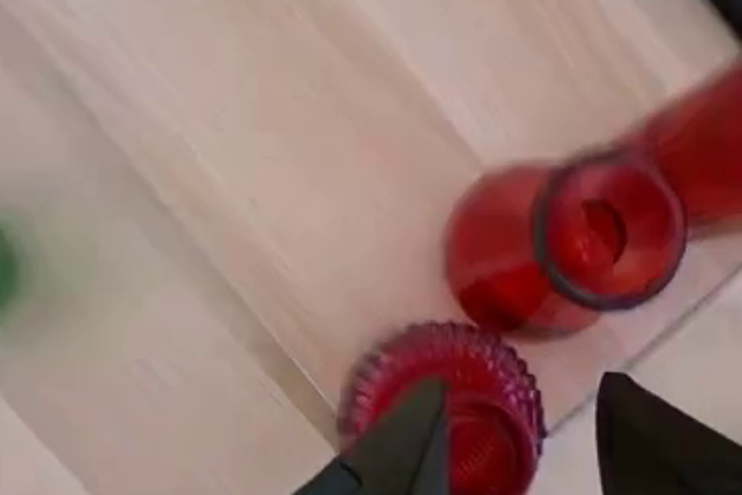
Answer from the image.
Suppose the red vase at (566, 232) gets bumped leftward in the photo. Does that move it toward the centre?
yes
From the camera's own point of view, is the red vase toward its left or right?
right
